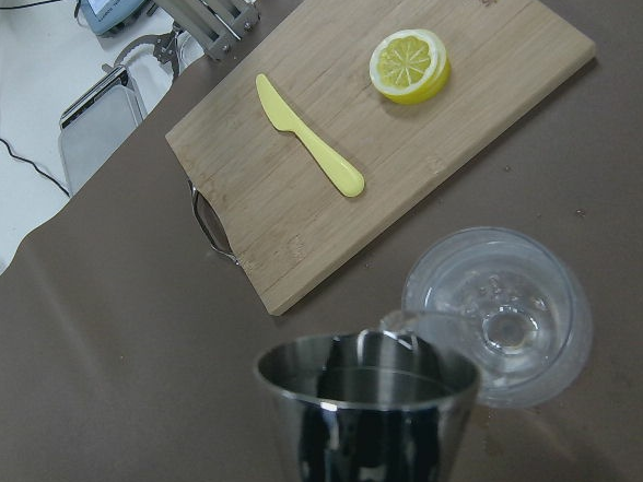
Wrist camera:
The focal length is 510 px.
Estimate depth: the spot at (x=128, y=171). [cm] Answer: about 57.4 centimetres
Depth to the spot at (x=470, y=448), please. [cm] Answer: about 36.3 centimetres
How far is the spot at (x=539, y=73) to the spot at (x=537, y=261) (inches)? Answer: about 9.9 inches
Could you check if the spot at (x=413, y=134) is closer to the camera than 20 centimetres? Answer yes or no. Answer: no
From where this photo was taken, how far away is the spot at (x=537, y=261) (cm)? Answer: about 19.2 centimetres
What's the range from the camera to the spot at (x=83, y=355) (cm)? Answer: about 53.9 centimetres
